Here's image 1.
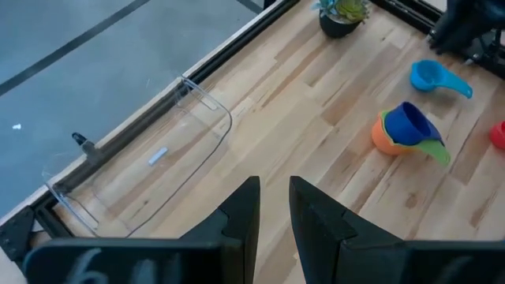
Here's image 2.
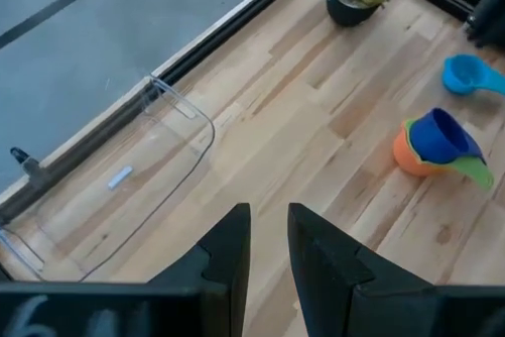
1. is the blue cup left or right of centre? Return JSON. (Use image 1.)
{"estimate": "right"}
